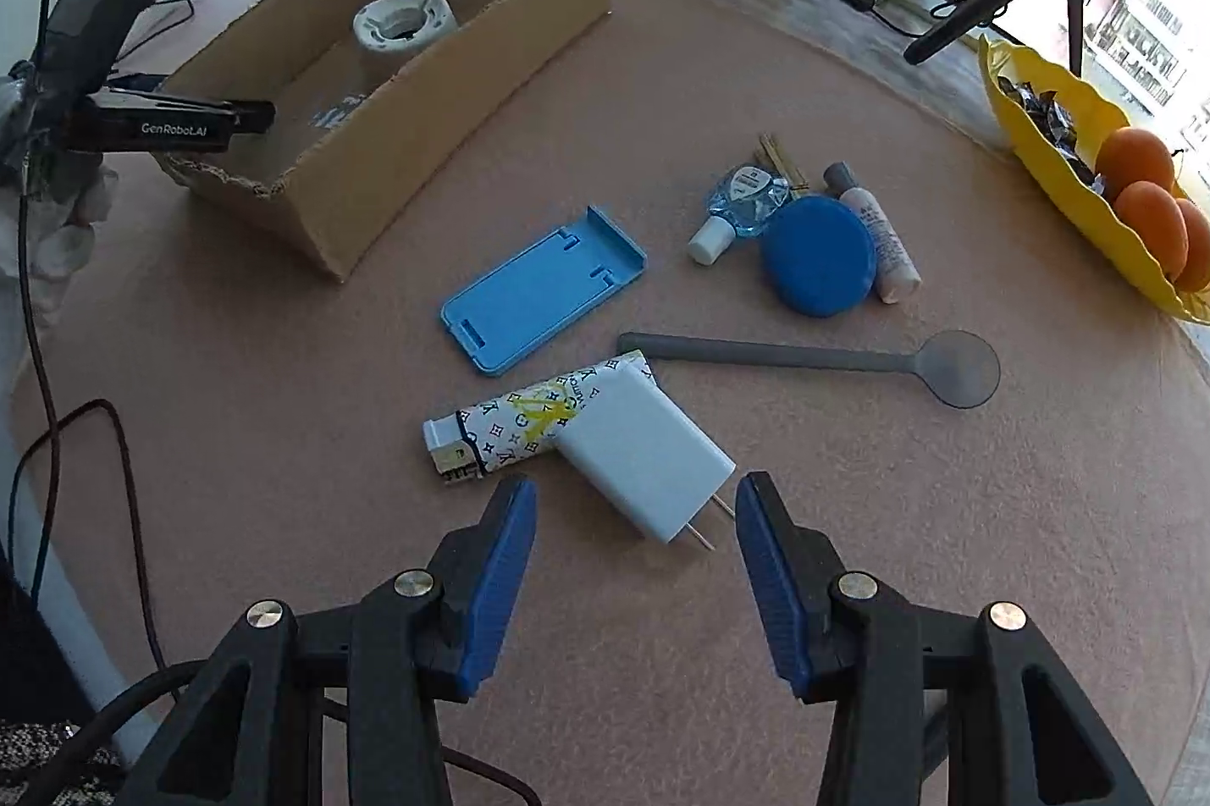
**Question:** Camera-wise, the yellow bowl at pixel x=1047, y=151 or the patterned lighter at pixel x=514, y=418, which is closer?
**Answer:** The patterned lighter.

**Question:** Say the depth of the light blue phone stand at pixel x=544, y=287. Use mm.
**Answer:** 196 mm.

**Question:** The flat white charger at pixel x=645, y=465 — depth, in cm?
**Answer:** 14.7 cm.

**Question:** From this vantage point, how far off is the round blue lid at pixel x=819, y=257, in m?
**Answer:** 0.196 m.

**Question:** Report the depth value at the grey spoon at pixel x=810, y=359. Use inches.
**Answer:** 7.6 in.

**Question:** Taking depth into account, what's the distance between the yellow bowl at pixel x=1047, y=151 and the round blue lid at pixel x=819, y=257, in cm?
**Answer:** 18.6 cm.

